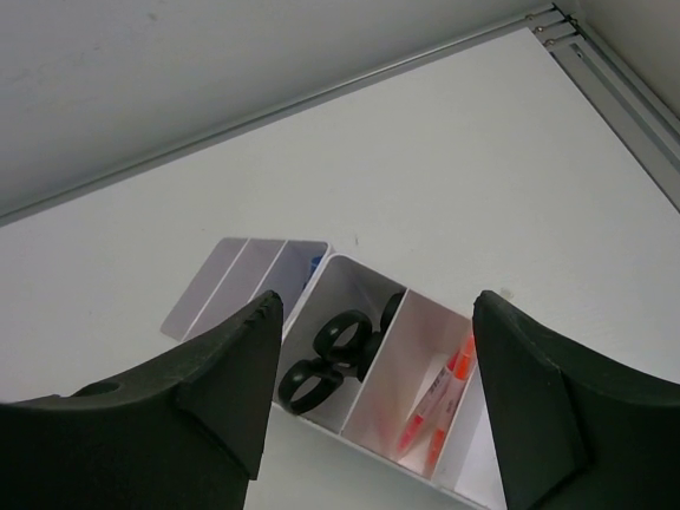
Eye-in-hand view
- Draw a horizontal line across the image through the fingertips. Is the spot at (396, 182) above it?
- Yes
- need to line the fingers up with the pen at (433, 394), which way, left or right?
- Right
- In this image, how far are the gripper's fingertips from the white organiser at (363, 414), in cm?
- Around 14.0 centimeters
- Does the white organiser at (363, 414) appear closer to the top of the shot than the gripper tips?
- No
